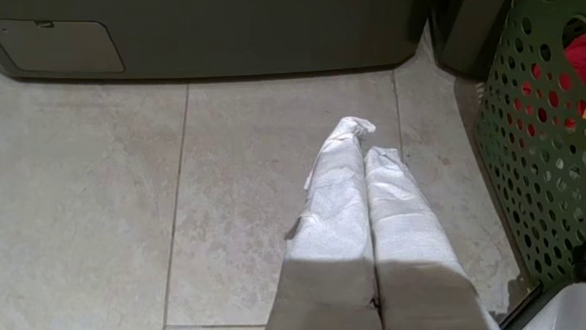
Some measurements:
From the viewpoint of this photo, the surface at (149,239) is 0.71 metres away.
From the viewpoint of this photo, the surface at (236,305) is 0.67 metres away.
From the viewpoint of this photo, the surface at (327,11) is 0.71 metres away.
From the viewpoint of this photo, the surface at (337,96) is 0.82 metres away.
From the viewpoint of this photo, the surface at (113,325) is 0.66 metres away.
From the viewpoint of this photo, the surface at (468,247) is 0.71 metres away.
